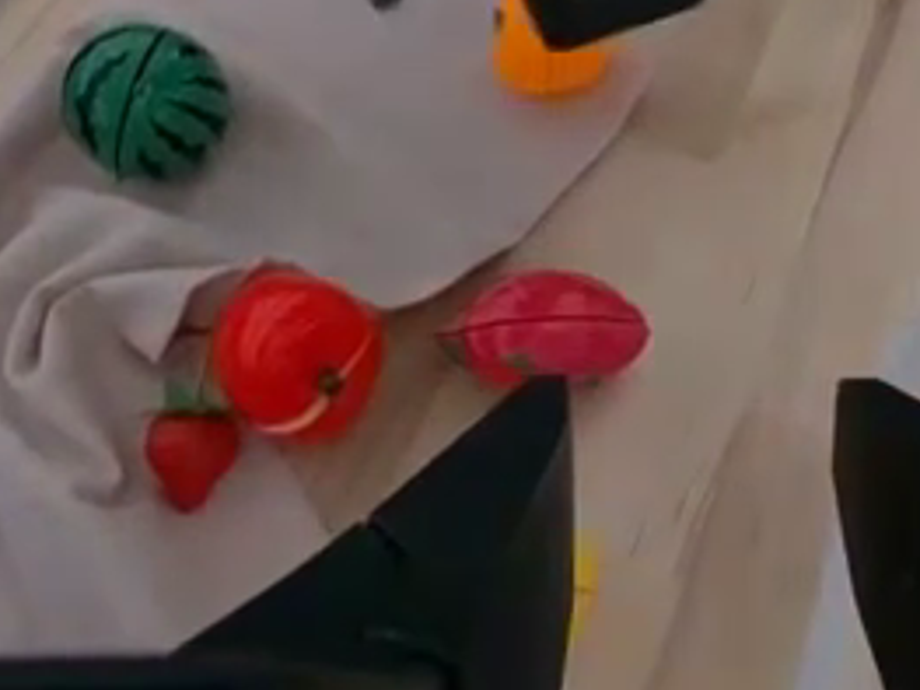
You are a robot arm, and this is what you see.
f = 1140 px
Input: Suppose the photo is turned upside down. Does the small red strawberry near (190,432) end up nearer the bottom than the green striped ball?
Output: no
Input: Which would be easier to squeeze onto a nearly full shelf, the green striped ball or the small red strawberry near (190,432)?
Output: the small red strawberry
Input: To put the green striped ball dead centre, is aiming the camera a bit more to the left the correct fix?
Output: yes
